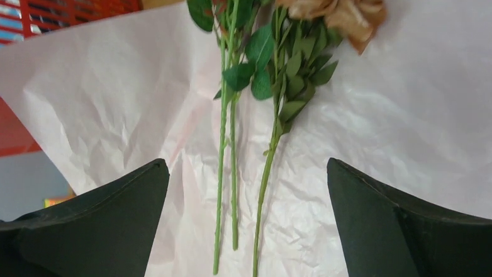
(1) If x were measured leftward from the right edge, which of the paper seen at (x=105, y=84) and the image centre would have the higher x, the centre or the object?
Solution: the object
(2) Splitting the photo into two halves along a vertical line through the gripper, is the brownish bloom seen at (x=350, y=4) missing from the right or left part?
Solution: left
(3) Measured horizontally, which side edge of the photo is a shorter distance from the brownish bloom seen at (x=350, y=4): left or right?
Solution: right
